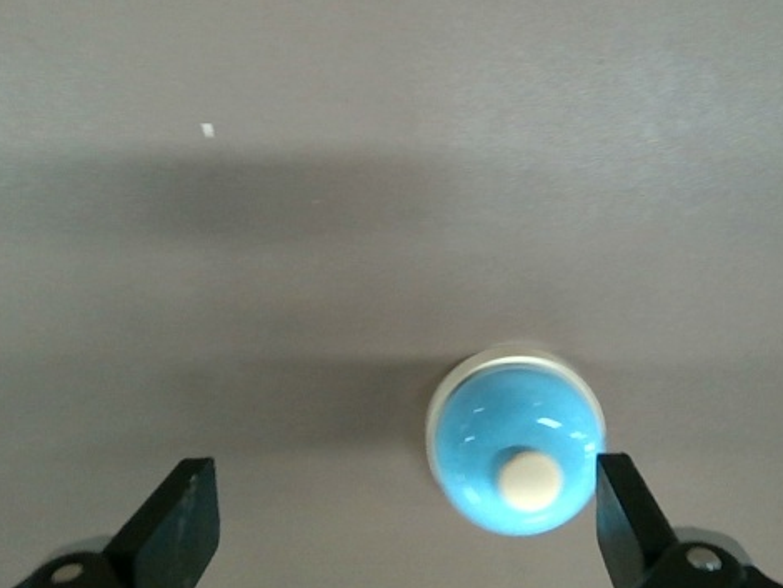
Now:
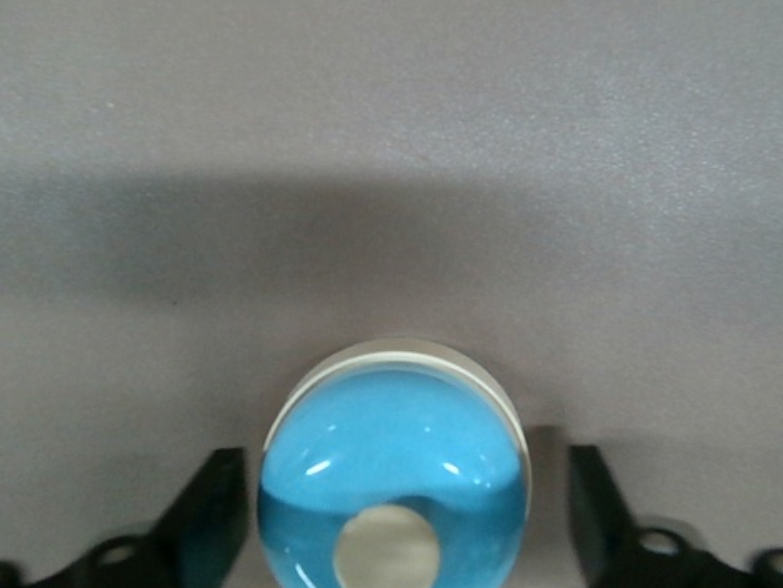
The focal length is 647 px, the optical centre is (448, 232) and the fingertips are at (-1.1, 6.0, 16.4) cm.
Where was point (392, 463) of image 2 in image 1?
[523, 427]
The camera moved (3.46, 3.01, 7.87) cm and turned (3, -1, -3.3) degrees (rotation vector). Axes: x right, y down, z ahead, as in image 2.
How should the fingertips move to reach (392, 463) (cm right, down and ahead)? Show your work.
Match in image 1: (523, 427)
Lens distortion: small
With the camera's turn undone = (523, 427) rotated by (-3, 1, 3.3) degrees = (523, 469)
Disparity in x = 523 - 392 = 131 px
Pixels from centre = 523 - 448 = 75 px
Depth = (focal length × move right - pixels from centre × move ahead) / disparity = (647 × 3.46 - 75 × 7.87) / 131 = (2238.62 - 590.25) / 131 = 1648.37 / 131 = 12.6 cm
Right of the camera = (x - centre x) × depth / focal length = (392 - 448) × 12.6 / 647 = -1.1 cm
Down from the camera = (y - centre y) × depth / focal length = (463 - 232) × 12.6 / 647 = 4.5 cm
Offset = (right, down, depth) - fingertips = (-1.1, 4.5, 12.6) - (-1.1, 6.0, 16.4) = (0.0, -1.5, -3.8) cm
Between the fingers? no
